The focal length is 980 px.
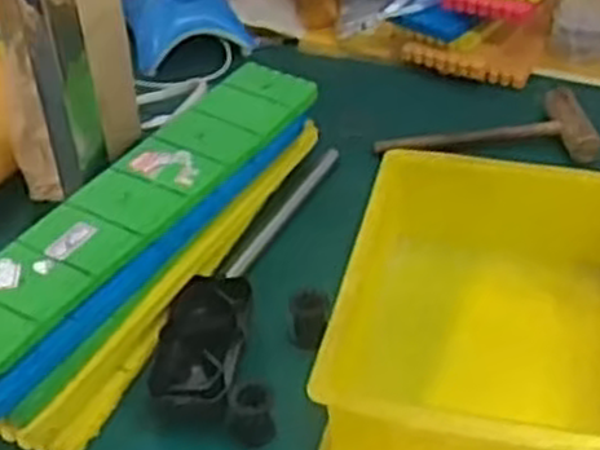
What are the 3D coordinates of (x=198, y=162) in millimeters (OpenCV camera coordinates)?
(-70, -44, 675)

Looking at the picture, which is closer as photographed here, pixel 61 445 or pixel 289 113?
pixel 61 445

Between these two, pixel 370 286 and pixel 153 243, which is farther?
pixel 370 286

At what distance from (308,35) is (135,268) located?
422 millimetres

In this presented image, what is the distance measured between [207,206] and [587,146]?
1.047 ft

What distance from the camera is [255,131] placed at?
699mm

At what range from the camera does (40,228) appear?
0.623m

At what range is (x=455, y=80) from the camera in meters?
0.890

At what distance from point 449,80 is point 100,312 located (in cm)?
44.2

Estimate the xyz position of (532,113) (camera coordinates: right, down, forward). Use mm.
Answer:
(209, -101, 879)

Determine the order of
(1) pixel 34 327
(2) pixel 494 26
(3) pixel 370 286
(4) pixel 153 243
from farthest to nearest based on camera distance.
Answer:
(2) pixel 494 26 > (3) pixel 370 286 > (4) pixel 153 243 > (1) pixel 34 327

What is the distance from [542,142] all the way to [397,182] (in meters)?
0.205

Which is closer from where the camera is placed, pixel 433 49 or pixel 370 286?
pixel 370 286

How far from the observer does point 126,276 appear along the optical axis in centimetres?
59.8

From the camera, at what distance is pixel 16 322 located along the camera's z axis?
55.8 cm

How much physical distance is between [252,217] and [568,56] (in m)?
0.378

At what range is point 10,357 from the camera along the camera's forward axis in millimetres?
545

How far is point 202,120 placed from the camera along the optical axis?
0.707 m

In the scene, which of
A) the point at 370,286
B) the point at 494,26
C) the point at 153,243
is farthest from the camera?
the point at 494,26

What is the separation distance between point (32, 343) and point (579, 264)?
0.338m

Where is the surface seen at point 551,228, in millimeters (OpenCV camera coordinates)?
(164, 2, 636)

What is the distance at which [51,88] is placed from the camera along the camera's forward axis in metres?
0.619

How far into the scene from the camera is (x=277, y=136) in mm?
717
